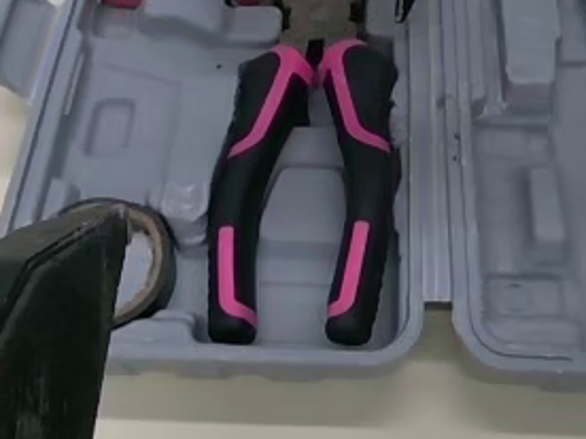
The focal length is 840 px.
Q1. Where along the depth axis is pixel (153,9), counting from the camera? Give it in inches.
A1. 10.9 inches

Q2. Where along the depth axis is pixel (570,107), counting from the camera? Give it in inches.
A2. 10.4 inches

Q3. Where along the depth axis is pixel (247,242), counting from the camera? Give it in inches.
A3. 9.4 inches

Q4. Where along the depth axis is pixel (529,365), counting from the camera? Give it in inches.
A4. 8.3 inches

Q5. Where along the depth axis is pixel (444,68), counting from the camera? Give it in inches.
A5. 10.1 inches

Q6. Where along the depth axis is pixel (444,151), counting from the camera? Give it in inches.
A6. 9.6 inches

